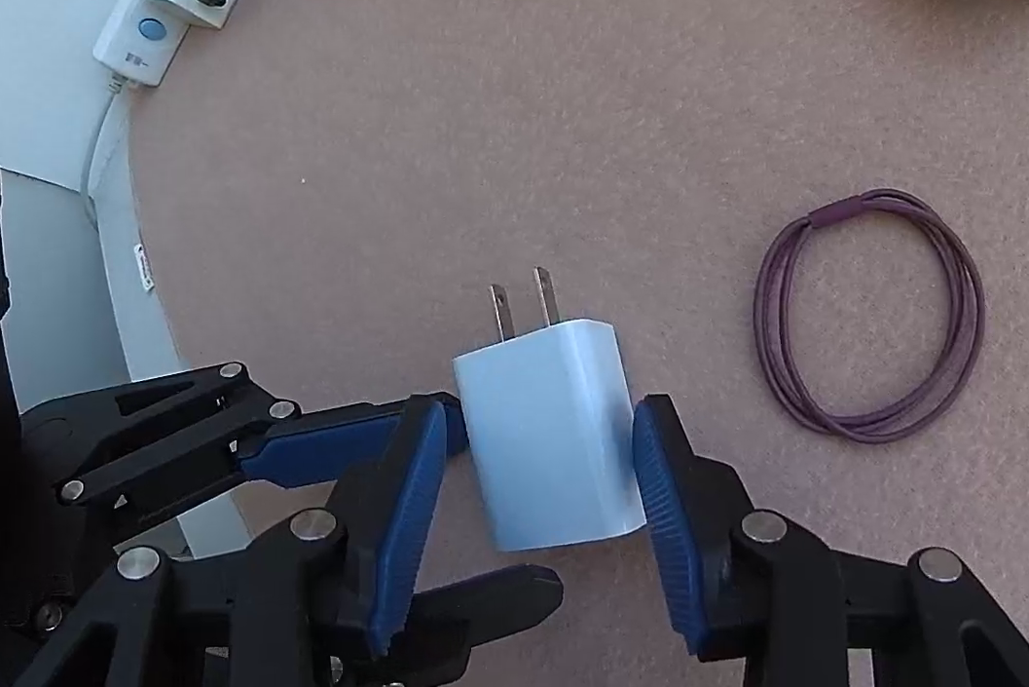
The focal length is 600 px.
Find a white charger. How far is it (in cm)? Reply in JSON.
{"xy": [546, 400], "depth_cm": 12.2}
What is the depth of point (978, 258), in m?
0.102
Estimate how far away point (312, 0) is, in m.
0.247
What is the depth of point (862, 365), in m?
0.112
